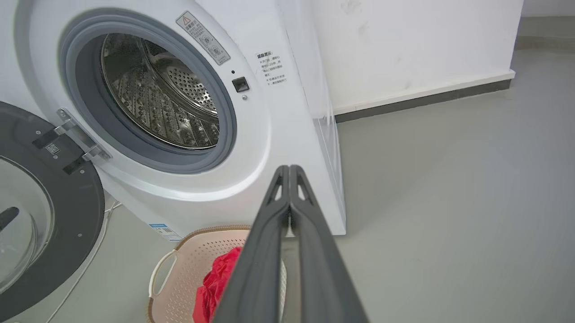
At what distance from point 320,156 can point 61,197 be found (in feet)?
1.85

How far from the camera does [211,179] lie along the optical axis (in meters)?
0.54

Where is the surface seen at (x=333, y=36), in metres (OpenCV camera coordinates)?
(0.181, -0.454, 0.818)

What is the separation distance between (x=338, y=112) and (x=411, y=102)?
11.93 inches

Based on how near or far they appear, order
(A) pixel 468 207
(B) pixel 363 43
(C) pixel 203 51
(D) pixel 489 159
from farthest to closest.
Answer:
(B) pixel 363 43 > (D) pixel 489 159 > (A) pixel 468 207 > (C) pixel 203 51

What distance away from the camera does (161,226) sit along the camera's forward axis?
27.89 inches

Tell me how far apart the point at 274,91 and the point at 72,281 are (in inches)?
45.91

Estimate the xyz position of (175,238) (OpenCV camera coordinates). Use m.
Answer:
(-0.380, 0.280, 0.763)

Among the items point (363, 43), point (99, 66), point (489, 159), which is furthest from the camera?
point (363, 43)

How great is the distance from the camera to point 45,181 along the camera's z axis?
44.1cm

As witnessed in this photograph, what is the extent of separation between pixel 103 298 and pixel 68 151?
0.60 metres

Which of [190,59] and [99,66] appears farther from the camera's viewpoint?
[99,66]

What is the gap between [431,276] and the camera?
484 millimetres

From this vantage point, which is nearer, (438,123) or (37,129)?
(37,129)

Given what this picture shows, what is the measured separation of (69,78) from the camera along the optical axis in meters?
0.40

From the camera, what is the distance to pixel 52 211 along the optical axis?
45.6 cm

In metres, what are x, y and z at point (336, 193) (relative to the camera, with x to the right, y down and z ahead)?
(0.122, 0.083, 0.524)

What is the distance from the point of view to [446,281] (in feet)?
1.53

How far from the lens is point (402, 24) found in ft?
2.49

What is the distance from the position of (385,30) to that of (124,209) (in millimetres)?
1414

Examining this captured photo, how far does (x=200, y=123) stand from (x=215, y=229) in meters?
0.41

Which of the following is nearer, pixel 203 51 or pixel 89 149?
pixel 203 51

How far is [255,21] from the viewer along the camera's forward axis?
0.923 ft
